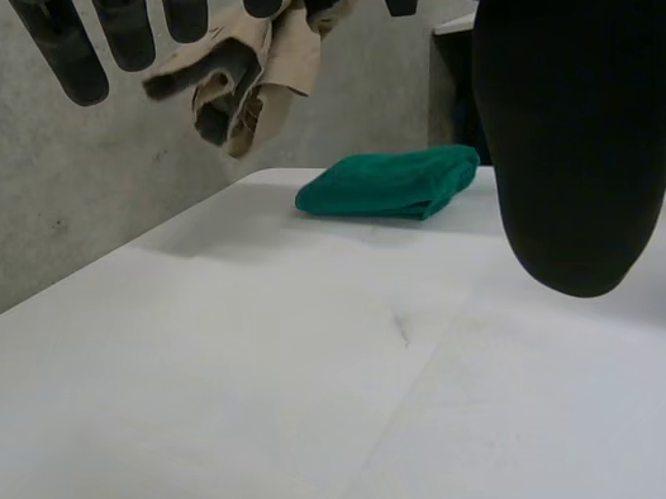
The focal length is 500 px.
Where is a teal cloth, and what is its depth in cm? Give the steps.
Location: (408, 184)
Edge pixels: (297, 196), (472, 178)
Span in the image = √((472 - 297)² + (196 - 178)²) = 176 px
Real span ≈ 23.9 cm
Distance = focal length · real span / span in the image = 500 · 23.9 / 176 = 67.9 cm
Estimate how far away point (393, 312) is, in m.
0.460
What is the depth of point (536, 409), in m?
0.325
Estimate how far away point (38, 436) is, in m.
0.405
